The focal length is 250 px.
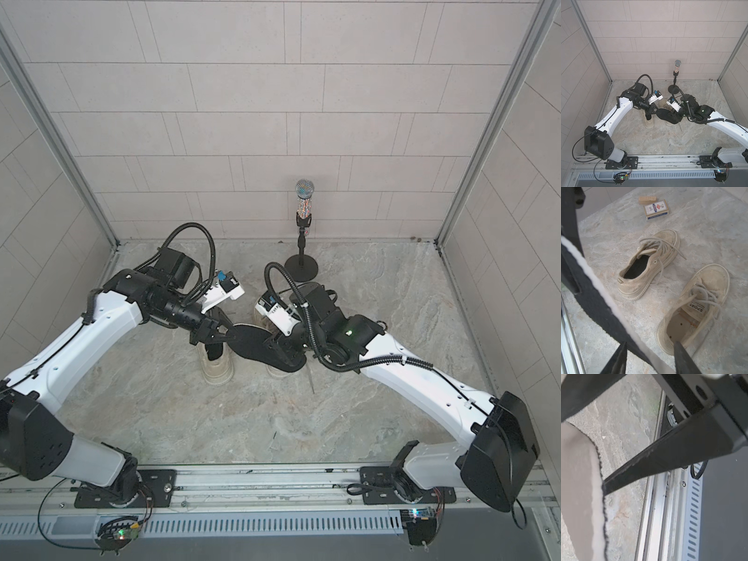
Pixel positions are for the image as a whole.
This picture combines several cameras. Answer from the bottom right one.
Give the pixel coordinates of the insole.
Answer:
[582, 496]

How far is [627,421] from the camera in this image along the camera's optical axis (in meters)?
0.454

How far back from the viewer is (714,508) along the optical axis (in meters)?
0.548

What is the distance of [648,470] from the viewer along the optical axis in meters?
0.156

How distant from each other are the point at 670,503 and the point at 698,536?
0.078 metres

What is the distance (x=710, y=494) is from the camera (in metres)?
0.552

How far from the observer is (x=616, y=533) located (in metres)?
0.378

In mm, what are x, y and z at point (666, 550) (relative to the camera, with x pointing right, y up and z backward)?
(13, -125, -435)

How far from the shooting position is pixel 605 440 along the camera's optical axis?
40.9 centimetres

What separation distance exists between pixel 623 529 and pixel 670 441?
27.5cm

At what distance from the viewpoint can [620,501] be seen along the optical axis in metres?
0.398

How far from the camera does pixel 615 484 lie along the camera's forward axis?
17.7 centimetres

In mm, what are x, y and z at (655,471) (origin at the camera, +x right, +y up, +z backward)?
(-2, -2, -154)
